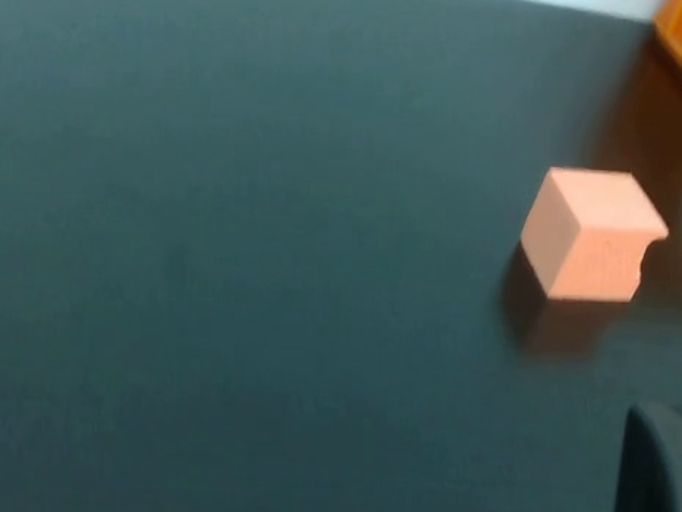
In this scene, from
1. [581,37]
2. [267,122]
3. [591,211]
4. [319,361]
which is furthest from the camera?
[581,37]

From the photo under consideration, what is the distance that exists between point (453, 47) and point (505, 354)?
24.5 centimetres

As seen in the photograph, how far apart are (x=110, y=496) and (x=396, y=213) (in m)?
0.174

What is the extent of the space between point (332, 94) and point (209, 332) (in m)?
0.180

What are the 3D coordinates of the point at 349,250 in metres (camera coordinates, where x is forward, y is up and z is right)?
(0.343, 0.002, 0.003)

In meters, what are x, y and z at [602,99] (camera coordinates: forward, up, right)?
(0.492, 0.087, 0.145)

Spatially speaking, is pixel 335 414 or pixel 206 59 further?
pixel 206 59

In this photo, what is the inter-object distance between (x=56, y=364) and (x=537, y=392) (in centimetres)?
15.7

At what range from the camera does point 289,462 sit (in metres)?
0.261

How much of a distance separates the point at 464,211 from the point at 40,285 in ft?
0.579

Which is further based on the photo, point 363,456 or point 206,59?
point 206,59

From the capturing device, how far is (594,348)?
328 millimetres

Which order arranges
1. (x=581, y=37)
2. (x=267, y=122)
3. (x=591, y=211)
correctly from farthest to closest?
(x=581, y=37) → (x=267, y=122) → (x=591, y=211)

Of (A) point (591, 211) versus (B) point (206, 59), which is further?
(B) point (206, 59)

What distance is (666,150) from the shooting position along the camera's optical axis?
0.460 metres

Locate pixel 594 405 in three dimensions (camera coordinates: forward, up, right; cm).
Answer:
(30.4, -5.1, 8.7)

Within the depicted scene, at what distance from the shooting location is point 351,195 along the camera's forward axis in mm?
372

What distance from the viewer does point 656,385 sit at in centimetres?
31.8

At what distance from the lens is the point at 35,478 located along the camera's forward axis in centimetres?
24.1

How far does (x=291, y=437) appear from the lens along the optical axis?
0.268 meters

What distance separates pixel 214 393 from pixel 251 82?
0.199 m

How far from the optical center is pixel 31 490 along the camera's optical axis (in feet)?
0.782

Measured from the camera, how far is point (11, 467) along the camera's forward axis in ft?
0.796
